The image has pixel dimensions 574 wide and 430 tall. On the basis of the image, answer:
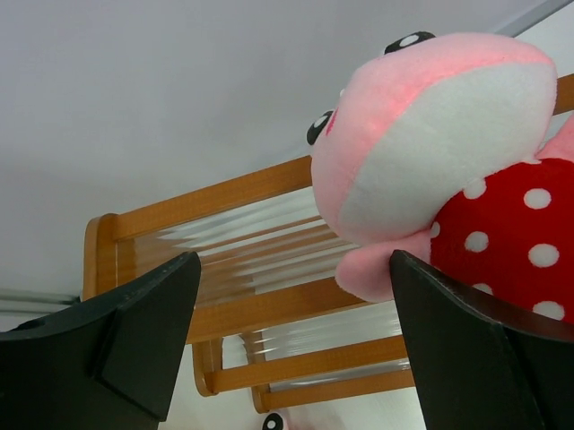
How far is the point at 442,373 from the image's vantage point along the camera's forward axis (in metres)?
0.096

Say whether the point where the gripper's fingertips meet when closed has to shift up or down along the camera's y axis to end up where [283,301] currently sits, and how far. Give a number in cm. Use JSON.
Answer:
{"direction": "down", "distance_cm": 3.4}

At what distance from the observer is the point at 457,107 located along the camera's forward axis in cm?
12.4

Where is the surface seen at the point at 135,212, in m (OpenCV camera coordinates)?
(-0.120, -0.002, 0.268)

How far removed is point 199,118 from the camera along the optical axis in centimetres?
42.9

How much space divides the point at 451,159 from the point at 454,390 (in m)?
0.080

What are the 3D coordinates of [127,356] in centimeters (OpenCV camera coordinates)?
(-4.1, 3.6, 8.7)

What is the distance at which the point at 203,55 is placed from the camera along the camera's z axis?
1.180 feet

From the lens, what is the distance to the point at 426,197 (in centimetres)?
13.8

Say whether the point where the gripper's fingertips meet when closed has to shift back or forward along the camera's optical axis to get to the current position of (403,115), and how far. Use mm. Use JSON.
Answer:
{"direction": "back", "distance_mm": 21}

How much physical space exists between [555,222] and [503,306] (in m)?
0.047

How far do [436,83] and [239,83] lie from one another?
328mm

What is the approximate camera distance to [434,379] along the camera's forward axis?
101mm

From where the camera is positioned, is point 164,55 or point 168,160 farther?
point 168,160

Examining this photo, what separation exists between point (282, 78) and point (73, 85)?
228 millimetres

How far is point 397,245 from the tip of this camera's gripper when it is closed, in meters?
0.046

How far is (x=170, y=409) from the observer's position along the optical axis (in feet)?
1.670

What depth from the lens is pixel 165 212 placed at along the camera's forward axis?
0.856 ft

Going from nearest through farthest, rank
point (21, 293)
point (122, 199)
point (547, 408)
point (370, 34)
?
point (547, 408)
point (370, 34)
point (122, 199)
point (21, 293)

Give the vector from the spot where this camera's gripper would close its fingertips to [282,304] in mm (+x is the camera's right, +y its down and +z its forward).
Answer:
(-6, 35, 66)

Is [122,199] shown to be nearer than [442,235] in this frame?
No

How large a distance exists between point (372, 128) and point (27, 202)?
0.441 metres

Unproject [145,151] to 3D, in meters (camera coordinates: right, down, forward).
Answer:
(-0.181, -0.079, 0.434)

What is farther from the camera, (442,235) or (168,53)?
(168,53)

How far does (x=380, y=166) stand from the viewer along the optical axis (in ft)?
0.444

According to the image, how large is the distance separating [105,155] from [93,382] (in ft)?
1.290

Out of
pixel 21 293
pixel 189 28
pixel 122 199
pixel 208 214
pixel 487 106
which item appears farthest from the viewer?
pixel 21 293
